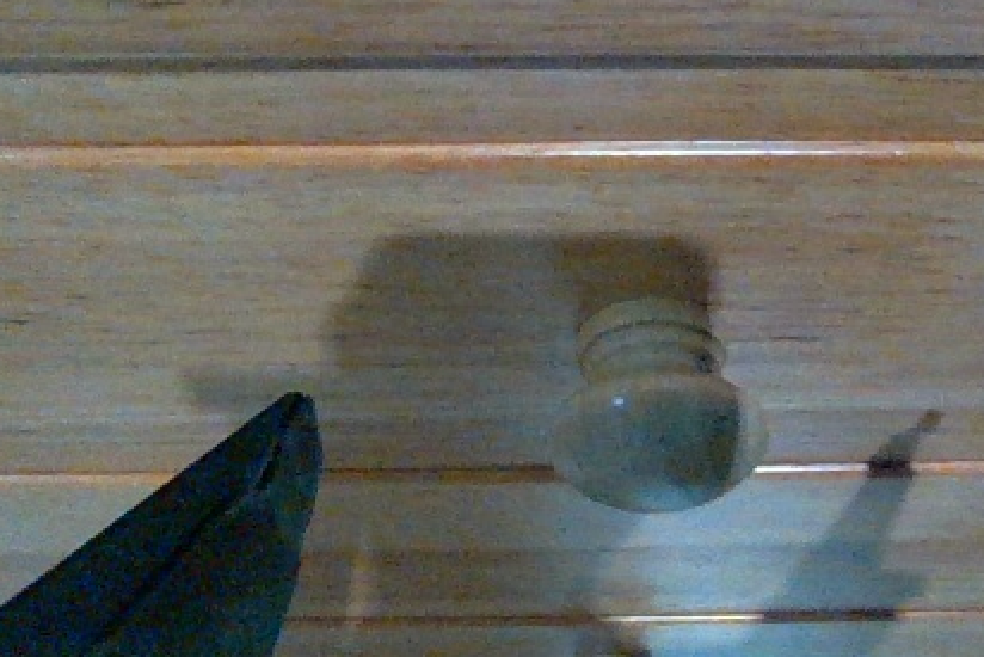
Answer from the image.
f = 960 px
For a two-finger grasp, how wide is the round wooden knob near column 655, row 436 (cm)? 2.1 centimeters
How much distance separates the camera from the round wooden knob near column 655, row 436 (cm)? 10.2 centimeters
